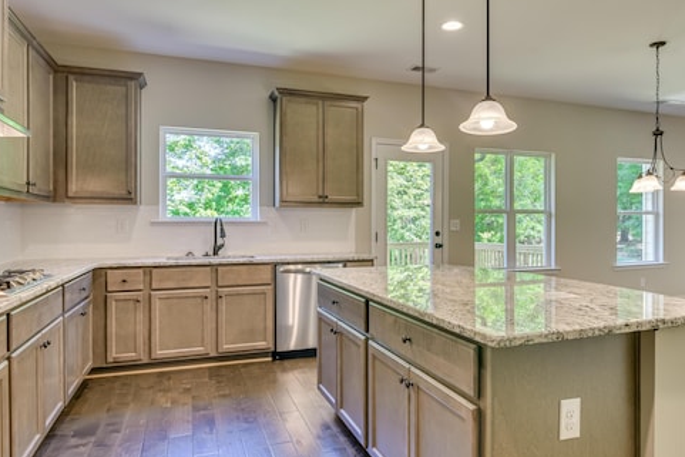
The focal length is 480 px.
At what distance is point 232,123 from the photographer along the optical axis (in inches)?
182

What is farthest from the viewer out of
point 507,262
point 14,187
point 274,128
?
point 507,262

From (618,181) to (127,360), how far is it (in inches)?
245

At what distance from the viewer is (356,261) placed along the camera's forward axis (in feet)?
14.4

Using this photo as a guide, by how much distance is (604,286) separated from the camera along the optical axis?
220 cm

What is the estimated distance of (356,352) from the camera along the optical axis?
2.44 metres

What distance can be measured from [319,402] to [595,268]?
463 cm

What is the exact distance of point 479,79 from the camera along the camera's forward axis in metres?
5.03

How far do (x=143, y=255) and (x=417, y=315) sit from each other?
3328mm

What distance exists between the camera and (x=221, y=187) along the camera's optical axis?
4.64 metres

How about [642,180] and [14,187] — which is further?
[642,180]

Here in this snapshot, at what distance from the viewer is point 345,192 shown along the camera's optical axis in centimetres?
461

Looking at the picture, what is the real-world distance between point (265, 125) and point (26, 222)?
7.09ft

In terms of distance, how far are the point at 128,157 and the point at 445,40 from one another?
9.09 feet

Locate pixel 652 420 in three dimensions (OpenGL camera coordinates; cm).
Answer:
(106, -65, -159)

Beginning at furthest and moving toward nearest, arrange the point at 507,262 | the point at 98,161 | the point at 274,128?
the point at 507,262 → the point at 274,128 → the point at 98,161

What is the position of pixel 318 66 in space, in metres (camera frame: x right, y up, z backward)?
(-0.23, 1.59, -4.71)

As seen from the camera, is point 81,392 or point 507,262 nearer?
point 81,392

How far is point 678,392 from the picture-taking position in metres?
1.62

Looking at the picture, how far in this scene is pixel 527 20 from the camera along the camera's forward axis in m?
3.53

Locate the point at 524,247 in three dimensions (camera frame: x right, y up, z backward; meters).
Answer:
(2.29, -0.23, -5.92)

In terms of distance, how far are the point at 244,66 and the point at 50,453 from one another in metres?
3.47

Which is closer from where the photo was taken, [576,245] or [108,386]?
[108,386]
